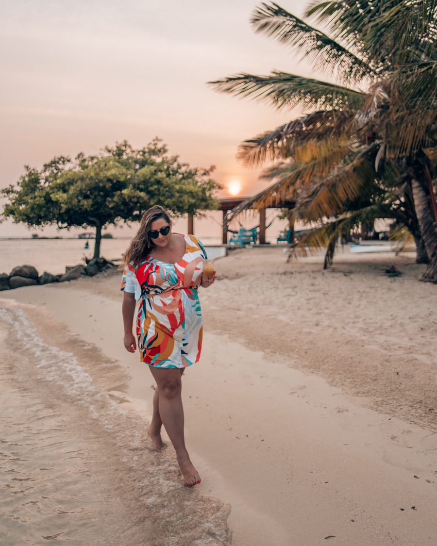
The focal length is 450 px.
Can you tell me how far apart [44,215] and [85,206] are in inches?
80.9

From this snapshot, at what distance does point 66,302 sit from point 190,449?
824cm

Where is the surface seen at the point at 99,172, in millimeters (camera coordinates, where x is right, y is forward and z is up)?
(-4110, 15531, 3482)

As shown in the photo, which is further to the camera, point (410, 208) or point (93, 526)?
point (410, 208)

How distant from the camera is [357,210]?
12320 mm

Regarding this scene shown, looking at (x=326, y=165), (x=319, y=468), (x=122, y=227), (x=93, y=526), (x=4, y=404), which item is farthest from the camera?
(x=122, y=227)

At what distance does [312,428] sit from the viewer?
3.51m

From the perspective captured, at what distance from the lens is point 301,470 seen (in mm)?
2930

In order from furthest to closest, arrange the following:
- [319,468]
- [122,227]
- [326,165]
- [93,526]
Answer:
[122,227] → [326,165] → [319,468] → [93,526]

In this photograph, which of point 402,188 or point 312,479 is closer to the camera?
point 312,479

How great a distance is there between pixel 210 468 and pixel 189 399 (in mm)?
1262

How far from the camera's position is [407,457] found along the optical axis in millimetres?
3014

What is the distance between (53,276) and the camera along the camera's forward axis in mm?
15859

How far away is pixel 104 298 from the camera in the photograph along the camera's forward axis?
35.0 ft

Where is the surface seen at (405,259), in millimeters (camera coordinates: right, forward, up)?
(6447, 15555, 469)

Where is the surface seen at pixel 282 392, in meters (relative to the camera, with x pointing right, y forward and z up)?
(0.61, 4.29, -1.14)

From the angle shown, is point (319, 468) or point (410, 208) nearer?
point (319, 468)

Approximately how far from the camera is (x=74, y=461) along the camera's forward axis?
10.5ft

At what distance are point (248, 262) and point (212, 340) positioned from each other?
11.2 meters

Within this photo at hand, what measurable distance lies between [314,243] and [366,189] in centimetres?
192

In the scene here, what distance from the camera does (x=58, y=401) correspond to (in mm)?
4410

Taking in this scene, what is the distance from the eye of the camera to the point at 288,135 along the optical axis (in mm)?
10234

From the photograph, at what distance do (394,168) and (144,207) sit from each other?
8773 millimetres
